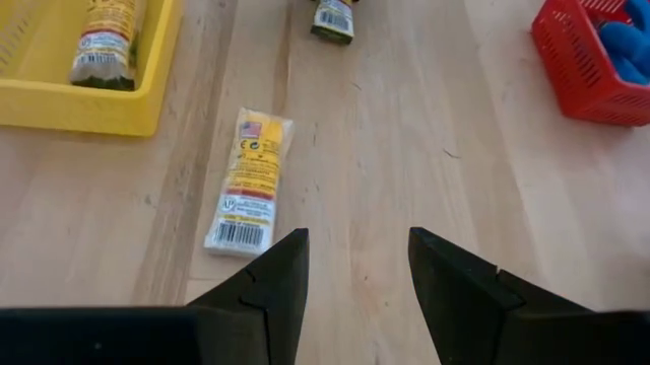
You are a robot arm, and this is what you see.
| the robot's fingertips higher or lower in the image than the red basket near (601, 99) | Lower |
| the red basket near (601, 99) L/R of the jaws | Right |
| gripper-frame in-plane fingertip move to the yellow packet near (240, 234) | 6 cm to the left / 3 cm down |
